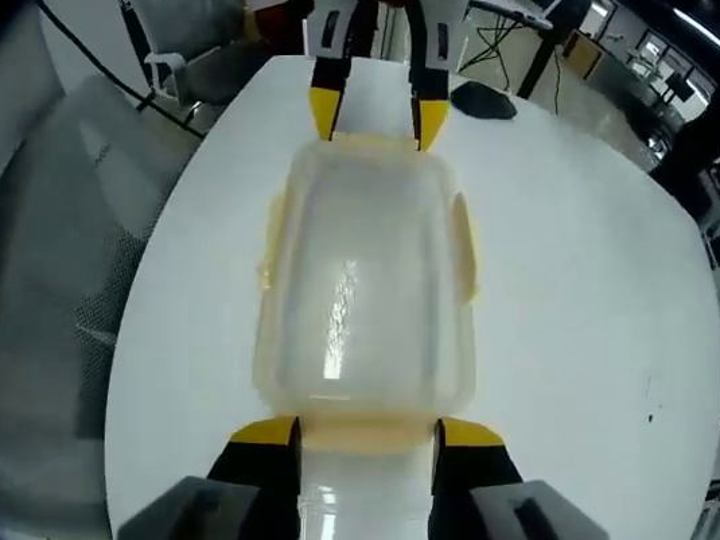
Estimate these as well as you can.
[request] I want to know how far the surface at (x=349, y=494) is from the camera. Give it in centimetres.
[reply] About 15.5 cm.
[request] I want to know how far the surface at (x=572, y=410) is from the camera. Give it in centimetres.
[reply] About 18.4 cm.
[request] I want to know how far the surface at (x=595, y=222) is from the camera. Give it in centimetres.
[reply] About 27.3 cm.
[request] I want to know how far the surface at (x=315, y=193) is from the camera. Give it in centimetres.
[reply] About 21.3 cm.
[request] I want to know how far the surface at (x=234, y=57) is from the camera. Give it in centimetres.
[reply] About 75.7 cm.
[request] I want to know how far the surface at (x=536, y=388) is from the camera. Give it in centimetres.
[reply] About 19.2 cm.
